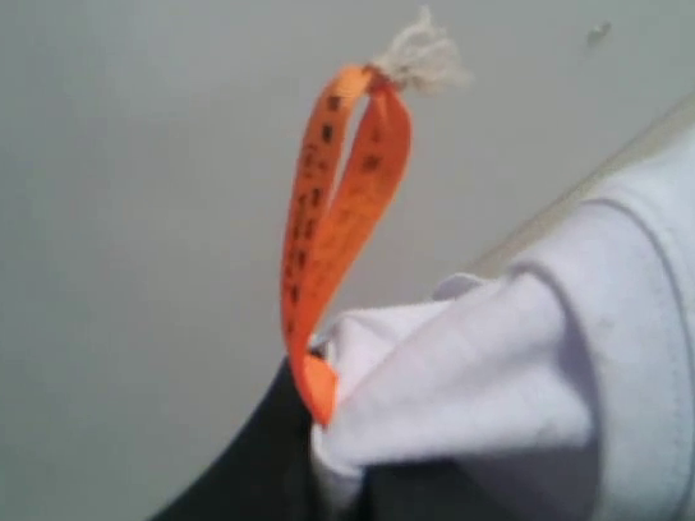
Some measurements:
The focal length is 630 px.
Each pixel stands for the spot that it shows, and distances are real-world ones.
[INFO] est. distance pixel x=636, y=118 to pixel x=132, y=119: 45.7 cm.
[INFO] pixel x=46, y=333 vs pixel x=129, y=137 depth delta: 7.8 cm.
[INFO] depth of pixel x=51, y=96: 38.7 cm.
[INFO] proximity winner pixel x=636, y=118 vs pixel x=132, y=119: Pixel x=132, y=119.
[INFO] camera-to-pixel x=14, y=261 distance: 45.3 cm.
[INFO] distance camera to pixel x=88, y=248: 46.7 cm.
